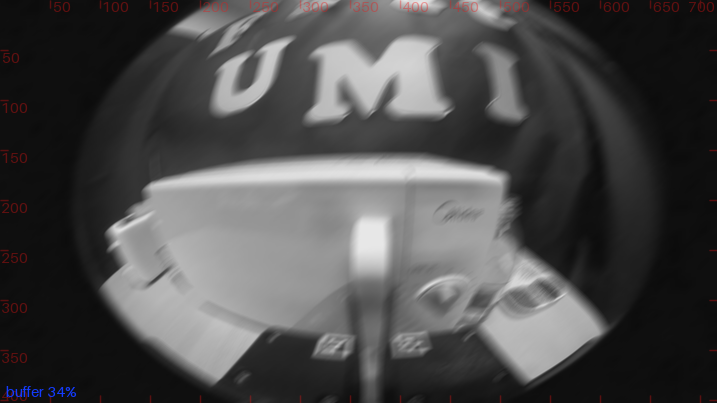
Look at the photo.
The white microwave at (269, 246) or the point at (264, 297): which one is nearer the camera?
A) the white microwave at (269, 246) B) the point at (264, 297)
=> A)
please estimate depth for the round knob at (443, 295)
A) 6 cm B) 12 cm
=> B)
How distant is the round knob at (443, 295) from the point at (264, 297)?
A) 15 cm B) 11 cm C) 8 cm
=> A)
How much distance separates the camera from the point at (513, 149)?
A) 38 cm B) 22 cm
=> A)
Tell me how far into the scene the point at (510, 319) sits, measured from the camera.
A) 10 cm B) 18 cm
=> B)
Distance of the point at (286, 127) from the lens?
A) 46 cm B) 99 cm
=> A)
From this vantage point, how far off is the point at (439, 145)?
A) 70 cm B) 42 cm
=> B)
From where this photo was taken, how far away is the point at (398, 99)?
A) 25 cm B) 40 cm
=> B)
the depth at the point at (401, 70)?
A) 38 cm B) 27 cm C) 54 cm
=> A)
